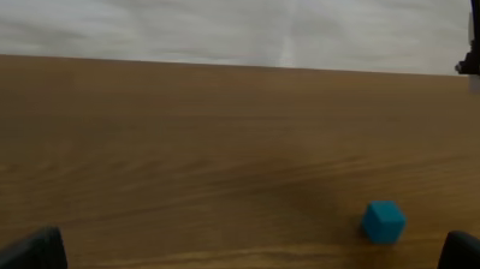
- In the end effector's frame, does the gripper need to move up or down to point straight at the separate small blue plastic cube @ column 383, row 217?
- down
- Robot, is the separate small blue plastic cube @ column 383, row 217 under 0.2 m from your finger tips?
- no
